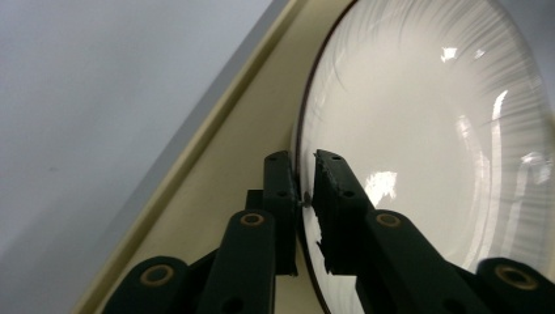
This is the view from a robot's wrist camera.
Quick one: depth of the point at 102,84? Round it.
Answer: 0.12 m
Would you say the point at 283,223 sits under 0.13 m away from the camera?
Answer: yes
Compute the depth difference, the point at 284,122 minus the point at 399,238. Round it.
Answer: 0.08 m
Is the point at 102,195 nearer than 0.2 m to the camera or not?
Answer: yes
Need depth of the point at 106,90 from the camera. Round it.
Answer: 0.12 m
I want to know how far the point at 28,122 is from the camera. Round it.
Answer: 0.11 m
